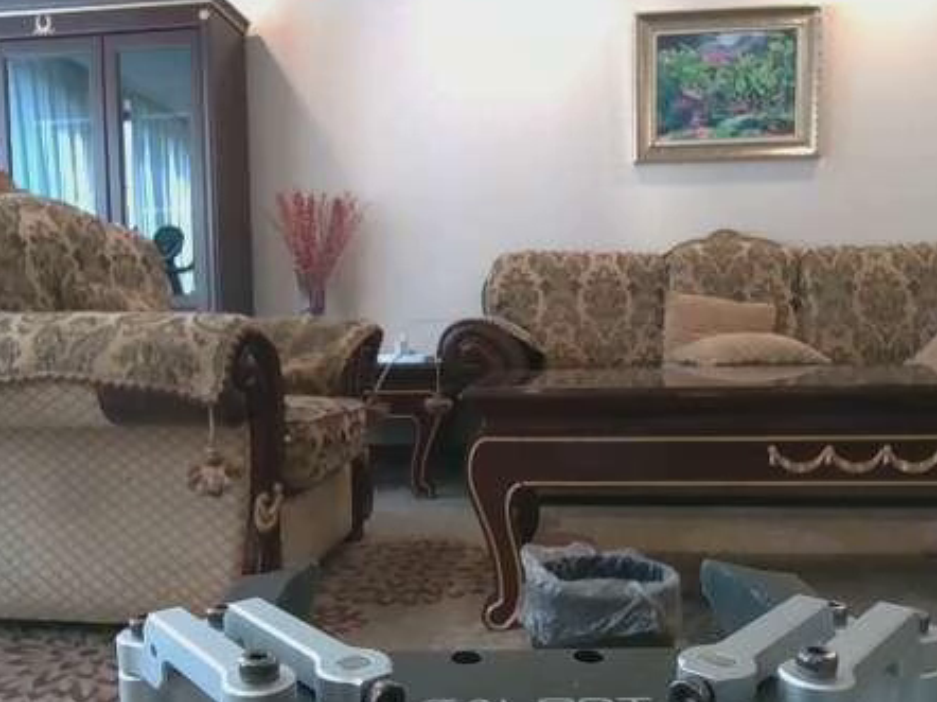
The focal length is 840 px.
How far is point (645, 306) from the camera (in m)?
3.506
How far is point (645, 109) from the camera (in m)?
3.756
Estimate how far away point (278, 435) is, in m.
1.776
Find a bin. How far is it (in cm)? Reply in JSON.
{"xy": [600, 594], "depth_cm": 118.2}
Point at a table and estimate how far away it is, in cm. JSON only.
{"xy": [800, 446], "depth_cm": 168.4}
